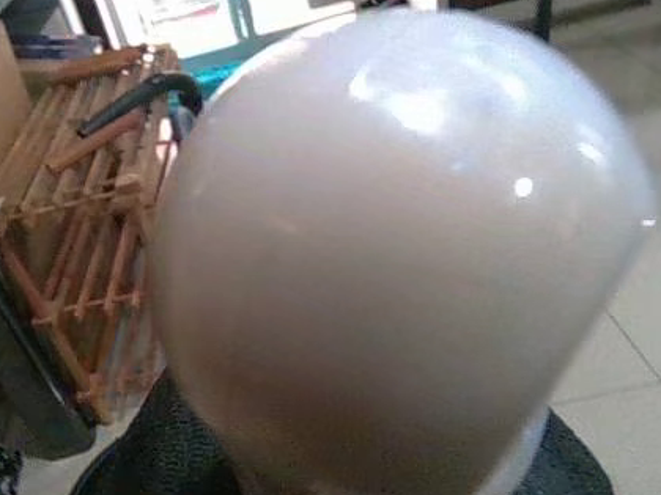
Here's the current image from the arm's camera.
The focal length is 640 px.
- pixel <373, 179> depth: 0.051 m
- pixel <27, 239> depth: 0.887 m
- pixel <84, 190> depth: 0.804 m
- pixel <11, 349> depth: 0.859 m
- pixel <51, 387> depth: 0.910 m
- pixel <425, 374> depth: 0.052 m
